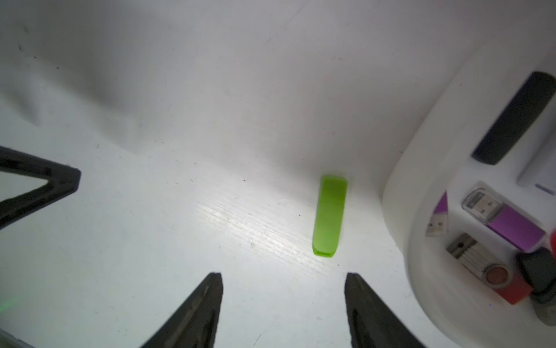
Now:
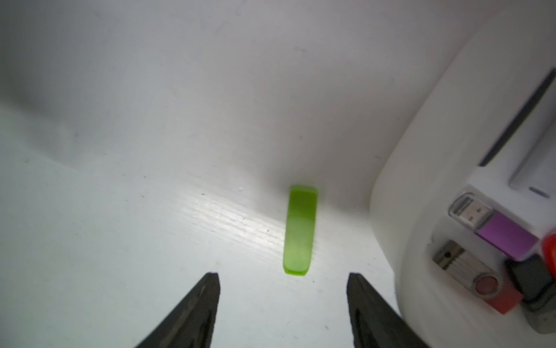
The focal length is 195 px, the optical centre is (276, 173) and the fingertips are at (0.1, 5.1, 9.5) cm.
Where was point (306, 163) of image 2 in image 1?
[337, 155]
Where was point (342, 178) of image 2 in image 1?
[368, 170]
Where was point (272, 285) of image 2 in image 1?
[300, 266]
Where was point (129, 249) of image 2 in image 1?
[174, 228]
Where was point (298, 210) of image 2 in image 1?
[329, 196]
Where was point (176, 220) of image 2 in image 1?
[218, 203]
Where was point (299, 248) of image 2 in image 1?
[328, 231]
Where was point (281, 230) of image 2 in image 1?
[311, 215]
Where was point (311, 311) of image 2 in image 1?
[335, 293]
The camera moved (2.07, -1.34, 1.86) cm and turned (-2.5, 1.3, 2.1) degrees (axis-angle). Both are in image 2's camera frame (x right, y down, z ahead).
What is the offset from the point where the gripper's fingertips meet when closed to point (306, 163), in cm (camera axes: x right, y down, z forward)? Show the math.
Match in image 1: (337, 155)
Lens distortion: small
Without the rotation = (337, 155) rotated by (2.5, -1.3, -2.1) degrees = (332, 144)
Parallax in x = 332 - 306 = 26 px
Pixels from centre = 332 - 276 = 56 px
Depth = (focal length · move right - pixels from centre · move ahead) / parallax = (195 · 2.07 - 56 · 1.86) / 26 = (403.65 - 104.16) / 26 = 299.49 / 26 = 11.5 cm
Right of the camera = (x - centre x) · depth / focal length = (306 - 276) · 11.5 / 195 = 1.8 cm
Down from the camera = (y - centre y) · depth / focal length = (163 - 173) · 11.5 / 195 = -0.6 cm
Offset = (right, down, depth) - fingertips = (1.8, -0.6, 11.5) - (0.1, 5.1, 9.5) = (1.7, -5.7, 2.0) cm
Would closing now pinch that exact spot? no
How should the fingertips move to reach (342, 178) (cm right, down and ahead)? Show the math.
Match in image 1: (368, 170)
Lens distortion: small
Without the rotation = (368, 170) rotated by (2.5, -1.3, -2.1) degrees = (362, 158)
Parallax in x = 362 - 342 = 20 px
Pixels from centre = 362 - 276 = 86 px
Depth = (focal length · move right - pixels from centre · move ahead) / parallax = (195 · 2.07 - 86 · 1.86) / 20 = (403.65 - 159.96) / 20 = 243.69 / 20 = 12.2 cm
Right of the camera = (x - centre x) · depth / focal length = (342 - 276) · 12.2 / 195 = 4.1 cm
Down from the camera = (y - centre y) · depth / focal length = (178 - 173) · 12.2 / 195 = 0.3 cm
Offset = (right, down, depth) - fingertips = (4.1, 0.3, 12.2) - (0.1, 5.1, 9.5) = (4.0, -4.8, 2.7) cm
Would closing now pinch that exact spot? no
